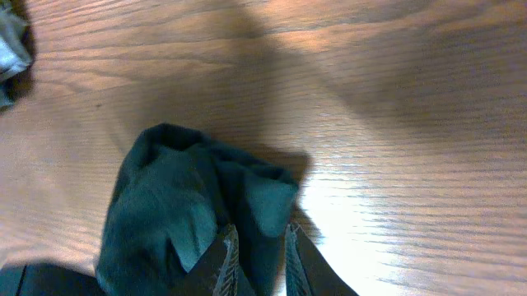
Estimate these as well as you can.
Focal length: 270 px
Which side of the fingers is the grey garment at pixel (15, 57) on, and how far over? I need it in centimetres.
28.0 to the left
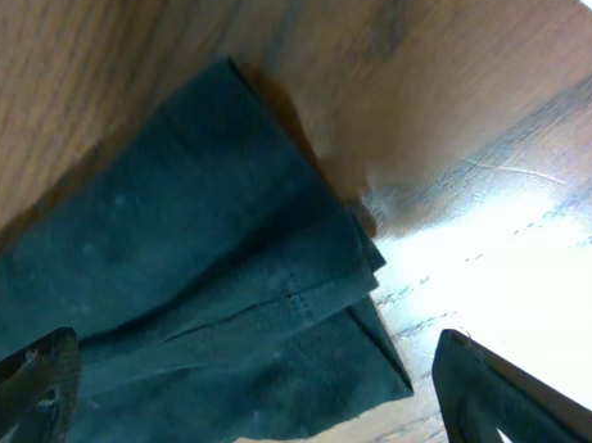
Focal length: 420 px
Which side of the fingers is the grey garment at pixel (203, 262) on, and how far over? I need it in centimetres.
1.7 to the left
